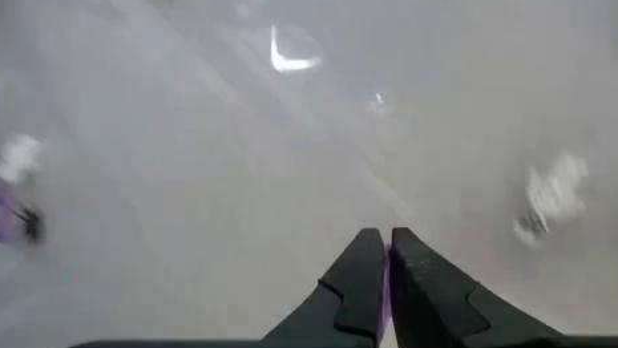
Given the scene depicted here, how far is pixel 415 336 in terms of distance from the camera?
7.9cm

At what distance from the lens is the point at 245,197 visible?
0.749 feet

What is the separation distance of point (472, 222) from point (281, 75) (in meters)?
0.12

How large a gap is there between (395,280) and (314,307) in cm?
3.0

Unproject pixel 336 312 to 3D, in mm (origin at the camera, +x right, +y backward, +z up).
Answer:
(4, -65, -21)

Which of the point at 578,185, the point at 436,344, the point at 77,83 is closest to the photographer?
the point at 436,344

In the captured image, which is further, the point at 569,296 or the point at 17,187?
the point at 17,187

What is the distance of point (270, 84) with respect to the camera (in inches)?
8.82

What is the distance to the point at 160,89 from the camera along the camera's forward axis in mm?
262

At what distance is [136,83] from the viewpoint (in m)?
0.27

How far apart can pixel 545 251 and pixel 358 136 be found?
0.302ft

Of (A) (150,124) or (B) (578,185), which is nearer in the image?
(B) (578,185)

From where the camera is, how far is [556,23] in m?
0.16

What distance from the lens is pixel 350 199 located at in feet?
0.65

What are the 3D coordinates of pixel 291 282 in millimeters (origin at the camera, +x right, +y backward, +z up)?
(-8, -212, -52)

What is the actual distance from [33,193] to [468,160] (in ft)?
0.96

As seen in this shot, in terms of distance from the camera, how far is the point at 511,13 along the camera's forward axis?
0.553 feet

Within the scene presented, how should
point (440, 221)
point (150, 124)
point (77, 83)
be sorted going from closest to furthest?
1. point (440, 221)
2. point (150, 124)
3. point (77, 83)

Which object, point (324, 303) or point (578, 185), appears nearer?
point (324, 303)

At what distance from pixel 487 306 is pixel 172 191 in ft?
0.70

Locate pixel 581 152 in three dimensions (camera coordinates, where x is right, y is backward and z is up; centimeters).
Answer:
(10.2, -15.4, 0.8)

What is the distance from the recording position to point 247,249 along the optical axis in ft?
0.74

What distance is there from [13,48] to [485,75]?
0.33 meters
